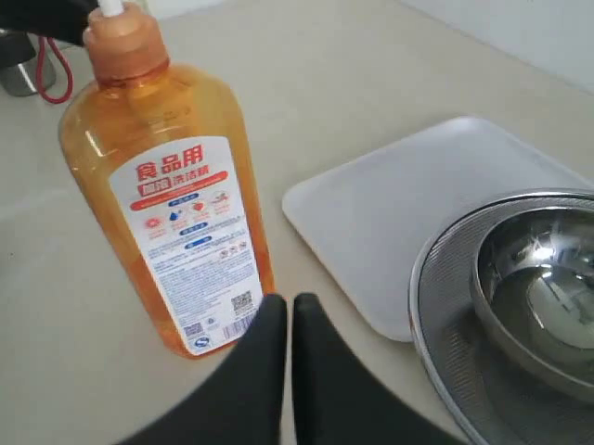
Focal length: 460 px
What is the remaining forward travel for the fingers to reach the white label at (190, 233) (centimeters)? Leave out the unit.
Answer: 13.8
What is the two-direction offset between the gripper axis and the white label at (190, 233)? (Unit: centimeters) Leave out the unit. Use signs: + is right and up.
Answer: (-5.8, -3.5)
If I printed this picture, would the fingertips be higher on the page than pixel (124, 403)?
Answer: yes
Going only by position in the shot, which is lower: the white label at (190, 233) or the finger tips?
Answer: the finger tips
